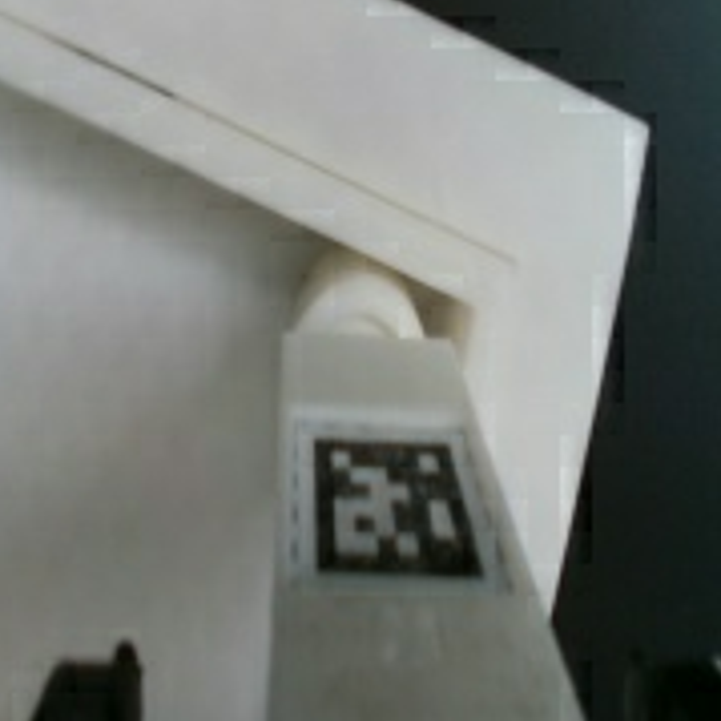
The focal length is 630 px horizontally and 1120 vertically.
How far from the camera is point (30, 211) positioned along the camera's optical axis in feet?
0.471

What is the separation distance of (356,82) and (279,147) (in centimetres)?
1.6

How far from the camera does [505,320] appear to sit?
0.125 m

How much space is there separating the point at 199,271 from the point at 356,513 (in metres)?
0.080

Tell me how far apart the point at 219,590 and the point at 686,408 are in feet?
0.388

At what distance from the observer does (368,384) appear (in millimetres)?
100

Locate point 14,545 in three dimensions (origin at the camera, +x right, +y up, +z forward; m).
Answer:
(-0.085, -0.026, 0.155)

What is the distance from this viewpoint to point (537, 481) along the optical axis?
0.130 meters

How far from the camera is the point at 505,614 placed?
0.228 feet

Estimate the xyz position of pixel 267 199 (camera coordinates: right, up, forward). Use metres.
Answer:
(-0.018, 0.017, 0.120)

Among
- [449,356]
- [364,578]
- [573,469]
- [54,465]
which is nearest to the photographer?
[364,578]

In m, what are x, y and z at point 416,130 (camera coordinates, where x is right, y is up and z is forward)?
(0.011, 0.024, 0.119)

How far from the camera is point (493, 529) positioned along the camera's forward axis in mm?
79

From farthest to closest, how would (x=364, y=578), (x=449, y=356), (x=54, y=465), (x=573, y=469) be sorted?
(x=54, y=465)
(x=573, y=469)
(x=449, y=356)
(x=364, y=578)

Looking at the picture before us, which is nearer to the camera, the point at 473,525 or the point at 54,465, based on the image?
the point at 473,525

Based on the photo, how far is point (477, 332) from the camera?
12.5 cm

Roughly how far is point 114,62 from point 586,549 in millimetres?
127

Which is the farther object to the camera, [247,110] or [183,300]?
[183,300]

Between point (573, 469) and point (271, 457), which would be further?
point (271, 457)

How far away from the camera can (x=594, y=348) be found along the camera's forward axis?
12.6 cm

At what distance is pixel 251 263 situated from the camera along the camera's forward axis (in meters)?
0.147

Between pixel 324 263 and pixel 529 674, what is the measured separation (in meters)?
0.084

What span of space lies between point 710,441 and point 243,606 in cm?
11.8
